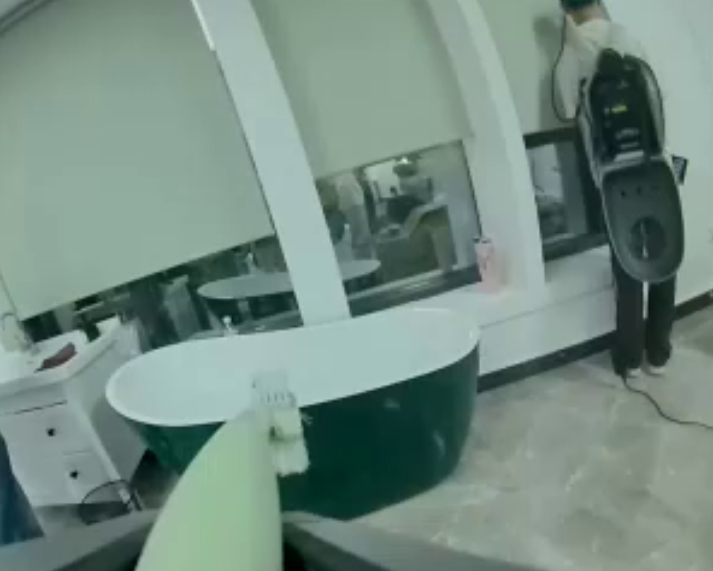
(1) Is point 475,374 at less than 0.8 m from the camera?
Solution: no
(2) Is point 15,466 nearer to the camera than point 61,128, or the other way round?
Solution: point 15,466
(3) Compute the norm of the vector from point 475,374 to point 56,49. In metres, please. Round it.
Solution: 2.3
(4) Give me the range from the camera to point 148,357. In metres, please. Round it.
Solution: 1.3
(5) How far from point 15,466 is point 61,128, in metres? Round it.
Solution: 1.6
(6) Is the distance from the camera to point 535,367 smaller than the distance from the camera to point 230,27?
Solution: no
